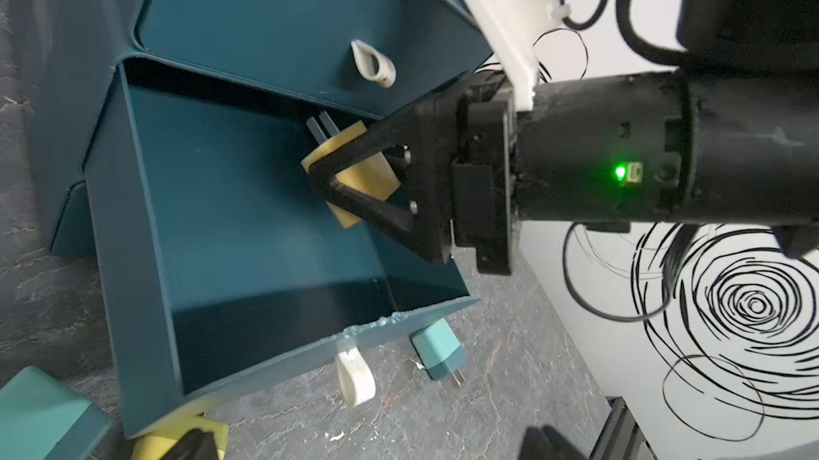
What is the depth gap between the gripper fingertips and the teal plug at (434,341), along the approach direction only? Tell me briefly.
Approximately 23.3 centimeters.
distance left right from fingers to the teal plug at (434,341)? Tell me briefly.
Should be 6.4 centimeters to the right.
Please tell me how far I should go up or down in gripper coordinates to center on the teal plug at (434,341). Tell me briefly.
Go 18.7 centimeters down.
